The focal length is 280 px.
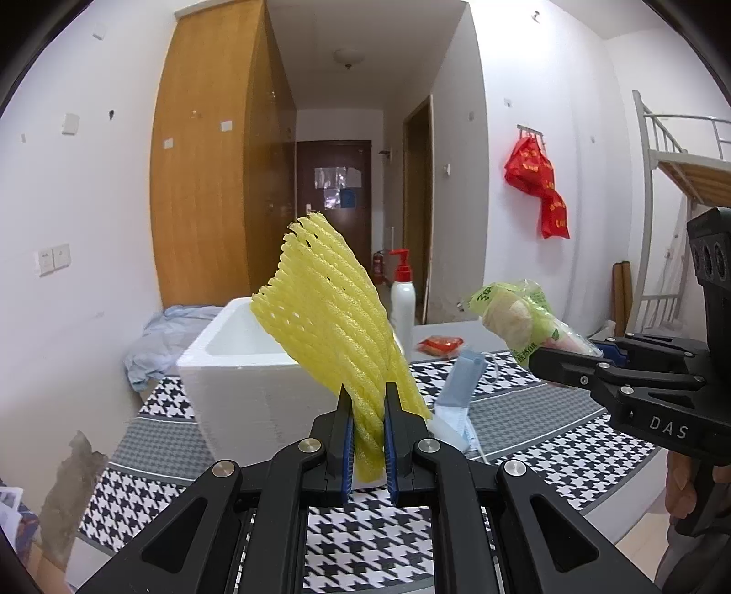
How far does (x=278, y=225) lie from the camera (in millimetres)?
2355

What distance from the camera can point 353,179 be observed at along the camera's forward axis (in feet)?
11.717

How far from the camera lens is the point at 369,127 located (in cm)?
332.0

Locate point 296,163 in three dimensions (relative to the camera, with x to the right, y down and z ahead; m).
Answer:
(-0.984, -2.125, 3.365)

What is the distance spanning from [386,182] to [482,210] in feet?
7.970

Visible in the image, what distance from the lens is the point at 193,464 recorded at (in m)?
0.262

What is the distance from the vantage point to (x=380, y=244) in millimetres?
3958

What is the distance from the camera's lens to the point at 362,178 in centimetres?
358.5

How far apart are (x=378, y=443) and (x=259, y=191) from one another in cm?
181.7

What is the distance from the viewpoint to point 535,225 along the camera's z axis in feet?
4.562

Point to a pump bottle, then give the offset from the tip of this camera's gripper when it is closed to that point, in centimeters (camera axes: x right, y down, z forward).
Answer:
(403,292), offset (5.7, -7.6, 32.1)

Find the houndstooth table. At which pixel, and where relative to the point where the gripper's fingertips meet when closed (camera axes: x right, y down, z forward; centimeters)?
(538, 438), offset (22.8, 12.6, 16.9)

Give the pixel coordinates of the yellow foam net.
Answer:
(329, 329)

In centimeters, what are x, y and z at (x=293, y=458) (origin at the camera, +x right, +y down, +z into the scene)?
(-2.2, 4.1, 7.3)

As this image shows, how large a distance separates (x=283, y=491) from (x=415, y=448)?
41 millimetres

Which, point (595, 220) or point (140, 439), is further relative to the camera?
point (595, 220)

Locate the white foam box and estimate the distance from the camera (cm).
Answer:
(256,379), 18.9 cm

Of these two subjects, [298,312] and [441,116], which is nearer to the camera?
[298,312]

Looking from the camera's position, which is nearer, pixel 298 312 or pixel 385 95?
pixel 298 312

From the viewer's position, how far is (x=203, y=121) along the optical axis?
1.020 m

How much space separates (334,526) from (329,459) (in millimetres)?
209
